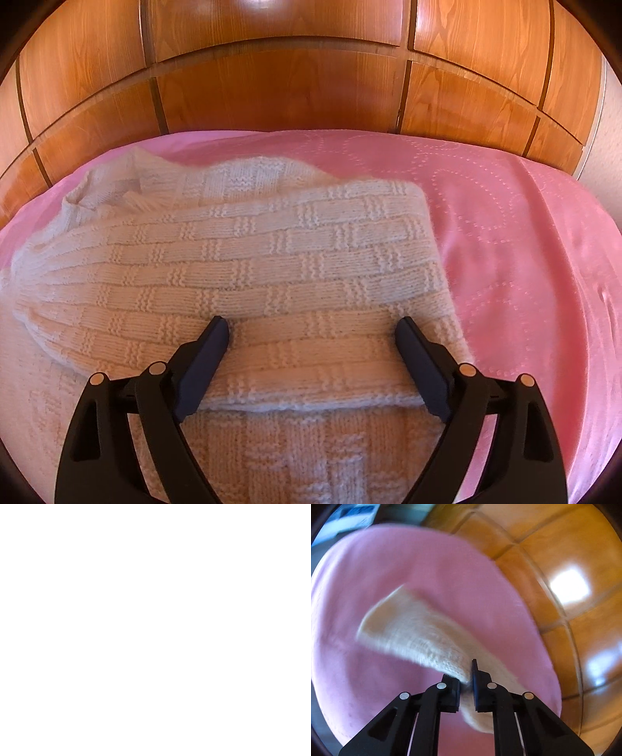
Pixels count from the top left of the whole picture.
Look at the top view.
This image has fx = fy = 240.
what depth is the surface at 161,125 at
The surface at 161,125 sits about 29.0 cm away.

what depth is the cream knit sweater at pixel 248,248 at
The cream knit sweater at pixel 248,248 sits about 13.5 cm away.

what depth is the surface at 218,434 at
The surface at 218,434 sits about 8.2 cm away.

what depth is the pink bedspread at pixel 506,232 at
The pink bedspread at pixel 506,232 sits about 16.5 cm away.

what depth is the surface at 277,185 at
The surface at 277,185 sits about 15.5 cm away.

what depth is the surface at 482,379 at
The surface at 482,379 sits about 6.0 cm away.

